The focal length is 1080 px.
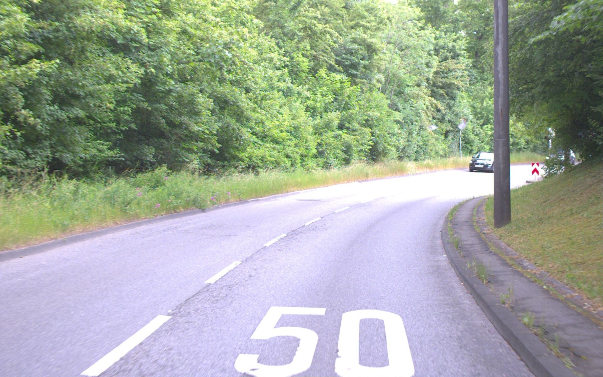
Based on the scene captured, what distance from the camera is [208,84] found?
1314 inches

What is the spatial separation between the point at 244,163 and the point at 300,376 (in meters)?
34.9

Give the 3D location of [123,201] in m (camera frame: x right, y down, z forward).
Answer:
(-3.84, 0.37, 23.51)

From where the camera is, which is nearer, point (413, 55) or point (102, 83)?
point (102, 83)

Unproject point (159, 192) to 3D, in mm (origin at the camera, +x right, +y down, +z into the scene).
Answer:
(-3715, 206, 28503)

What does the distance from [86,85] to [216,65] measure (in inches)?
280

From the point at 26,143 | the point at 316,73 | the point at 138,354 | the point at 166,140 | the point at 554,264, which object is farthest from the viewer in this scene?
the point at 316,73

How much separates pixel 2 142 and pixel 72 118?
2.10m

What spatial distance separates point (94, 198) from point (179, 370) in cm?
1587

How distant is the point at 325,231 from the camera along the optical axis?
82.6ft

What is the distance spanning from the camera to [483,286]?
13546 mm

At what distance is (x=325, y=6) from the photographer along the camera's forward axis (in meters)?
63.1

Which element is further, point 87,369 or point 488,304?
point 488,304

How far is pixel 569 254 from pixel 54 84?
422 inches

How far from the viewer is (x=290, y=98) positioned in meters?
49.9

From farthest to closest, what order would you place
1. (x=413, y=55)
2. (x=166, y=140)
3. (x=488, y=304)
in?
(x=413, y=55) > (x=166, y=140) > (x=488, y=304)

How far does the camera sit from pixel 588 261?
1447 centimetres

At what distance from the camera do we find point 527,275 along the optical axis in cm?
1437

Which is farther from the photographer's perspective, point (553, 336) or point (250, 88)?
point (250, 88)

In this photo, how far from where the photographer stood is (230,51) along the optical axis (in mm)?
29590

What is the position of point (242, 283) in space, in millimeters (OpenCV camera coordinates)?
(-765, 1322, 14492)

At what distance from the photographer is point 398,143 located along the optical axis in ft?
201

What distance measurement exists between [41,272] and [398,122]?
50.1 metres
